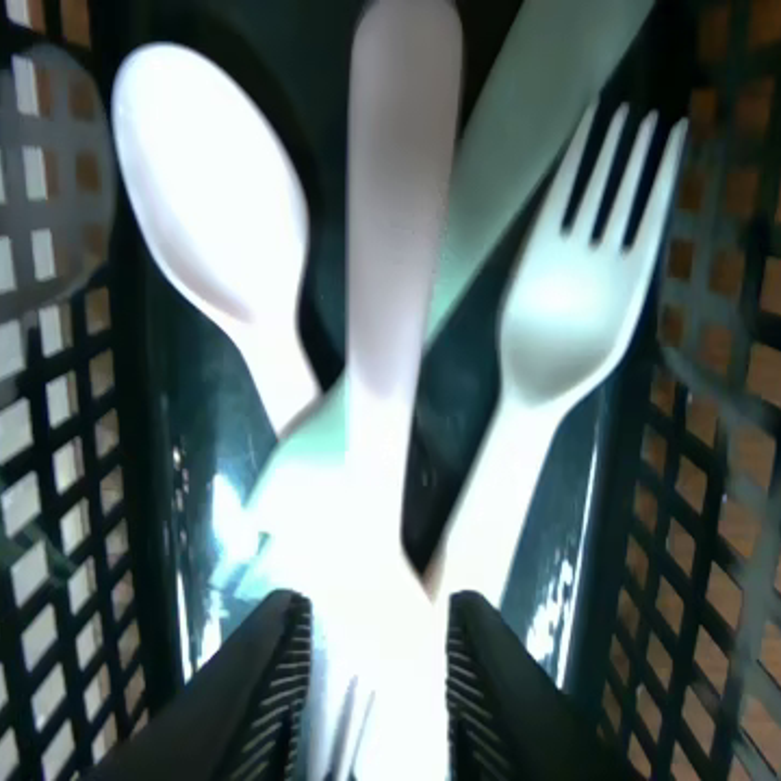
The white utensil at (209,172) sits 91 millimetres from the gripper's fingertips.
